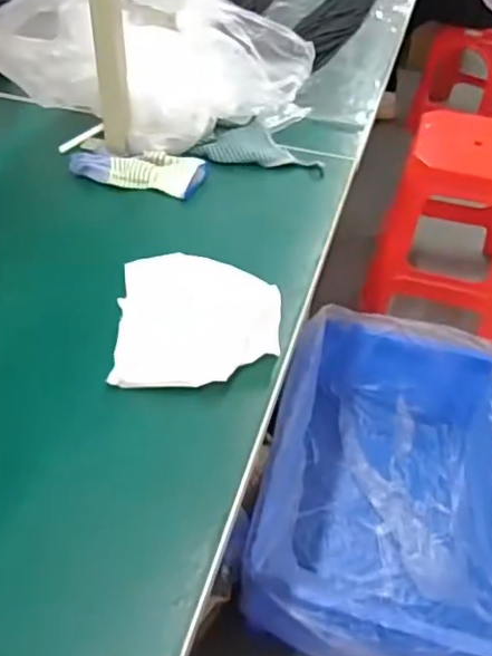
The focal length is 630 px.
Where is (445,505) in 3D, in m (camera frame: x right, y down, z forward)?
(0.424, 0.376, 1.375)

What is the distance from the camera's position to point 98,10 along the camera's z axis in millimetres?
743

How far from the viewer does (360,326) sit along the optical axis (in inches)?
54.85

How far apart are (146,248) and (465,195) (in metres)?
0.995

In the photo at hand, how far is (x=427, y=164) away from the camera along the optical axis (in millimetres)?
1513

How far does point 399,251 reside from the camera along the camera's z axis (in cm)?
167.1

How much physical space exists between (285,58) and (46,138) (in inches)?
14.72

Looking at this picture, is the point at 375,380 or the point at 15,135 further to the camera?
the point at 375,380

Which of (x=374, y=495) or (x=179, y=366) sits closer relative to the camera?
(x=179, y=366)

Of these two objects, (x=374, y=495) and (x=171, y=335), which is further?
(x=374, y=495)

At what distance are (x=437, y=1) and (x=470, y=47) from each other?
0.201 m

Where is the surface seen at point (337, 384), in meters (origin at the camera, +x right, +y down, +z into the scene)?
(0.217, 0.131, 1.506)

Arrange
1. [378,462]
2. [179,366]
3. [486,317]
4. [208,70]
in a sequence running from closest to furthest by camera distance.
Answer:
[179,366]
[208,70]
[378,462]
[486,317]

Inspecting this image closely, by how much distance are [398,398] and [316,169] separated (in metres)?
0.807

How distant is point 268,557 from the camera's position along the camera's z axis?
1.033m

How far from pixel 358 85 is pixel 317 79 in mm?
74

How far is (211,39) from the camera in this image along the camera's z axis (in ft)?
2.703

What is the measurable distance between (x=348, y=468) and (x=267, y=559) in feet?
1.504

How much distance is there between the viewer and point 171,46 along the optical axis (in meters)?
0.825

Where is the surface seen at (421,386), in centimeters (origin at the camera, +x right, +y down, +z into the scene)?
(40.4, 13.3, 147.2)

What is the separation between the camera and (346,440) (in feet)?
4.888

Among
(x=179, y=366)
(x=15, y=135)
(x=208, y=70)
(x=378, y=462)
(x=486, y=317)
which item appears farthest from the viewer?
(x=486, y=317)

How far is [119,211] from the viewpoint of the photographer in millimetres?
830
